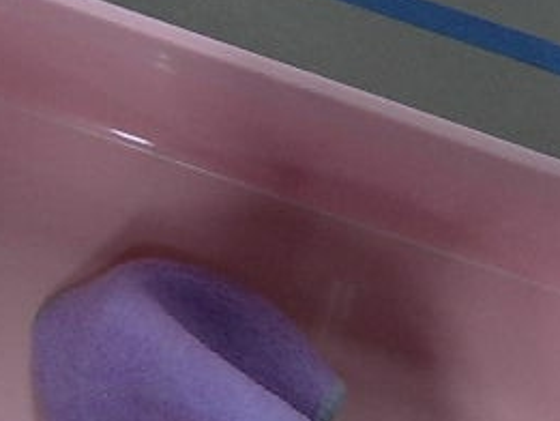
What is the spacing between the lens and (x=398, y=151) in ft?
0.847

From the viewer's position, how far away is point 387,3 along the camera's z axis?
13.78 inches

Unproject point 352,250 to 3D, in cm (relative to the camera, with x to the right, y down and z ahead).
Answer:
(2.4, 1.3, 33.4)

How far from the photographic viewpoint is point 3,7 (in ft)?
0.792

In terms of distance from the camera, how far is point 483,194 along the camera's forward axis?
10.65 inches

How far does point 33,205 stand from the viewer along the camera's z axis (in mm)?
319

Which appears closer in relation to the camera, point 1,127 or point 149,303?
point 149,303

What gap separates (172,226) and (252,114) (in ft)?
0.240

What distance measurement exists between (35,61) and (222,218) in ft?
0.278

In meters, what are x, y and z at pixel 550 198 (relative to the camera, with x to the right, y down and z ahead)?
(0.069, -0.003, 0.258)

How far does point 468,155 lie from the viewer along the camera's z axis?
24.6cm

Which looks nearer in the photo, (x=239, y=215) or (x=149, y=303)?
(x=149, y=303)

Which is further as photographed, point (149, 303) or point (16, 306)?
point (16, 306)

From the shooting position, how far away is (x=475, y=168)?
25.3 centimetres

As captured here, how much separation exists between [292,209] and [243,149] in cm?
4.0

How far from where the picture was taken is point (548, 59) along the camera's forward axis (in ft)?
1.170

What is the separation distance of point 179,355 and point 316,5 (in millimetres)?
137

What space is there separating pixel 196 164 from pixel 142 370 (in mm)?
77

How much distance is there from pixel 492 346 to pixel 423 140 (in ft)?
0.385

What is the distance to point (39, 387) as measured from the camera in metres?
0.308

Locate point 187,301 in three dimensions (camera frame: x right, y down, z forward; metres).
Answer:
(-0.029, 0.028, 0.307)
